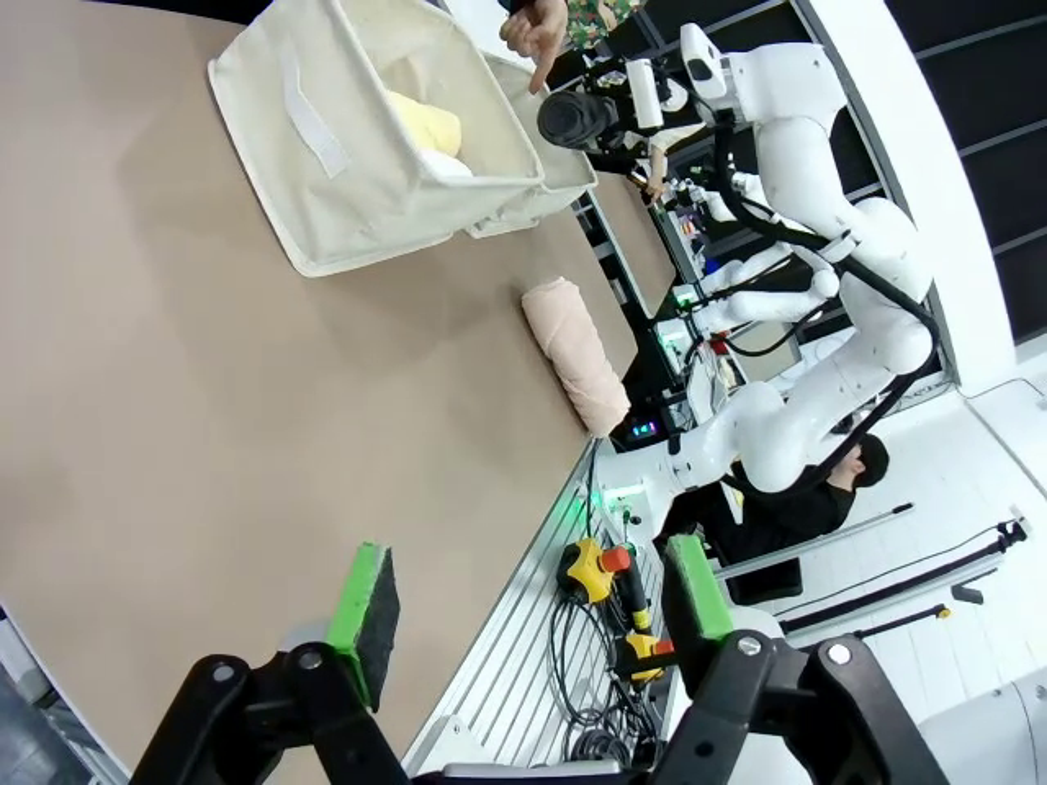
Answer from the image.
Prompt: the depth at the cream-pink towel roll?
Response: approximately 29.3 in

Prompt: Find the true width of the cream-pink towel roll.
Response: approximately 2.7 in

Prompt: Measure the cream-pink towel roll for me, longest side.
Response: approximately 8.4 in

